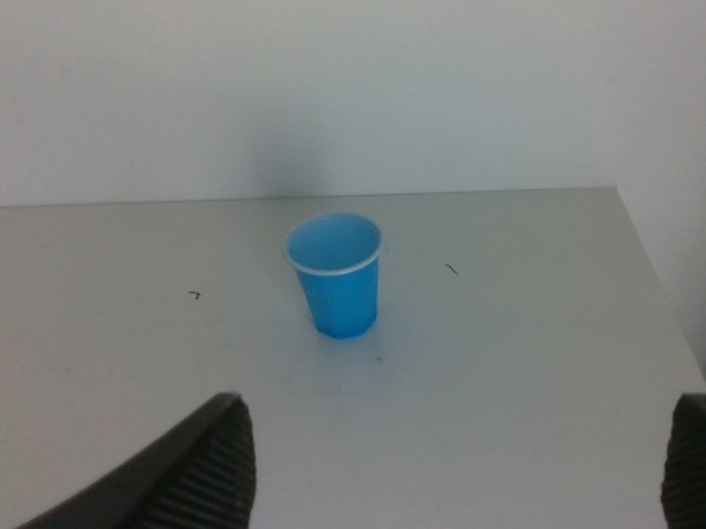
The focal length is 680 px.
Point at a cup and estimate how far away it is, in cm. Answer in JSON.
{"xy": [339, 277], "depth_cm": 46.6}
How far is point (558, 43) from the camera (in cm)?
58.7
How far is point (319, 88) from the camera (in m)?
0.608
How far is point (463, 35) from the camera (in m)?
0.579
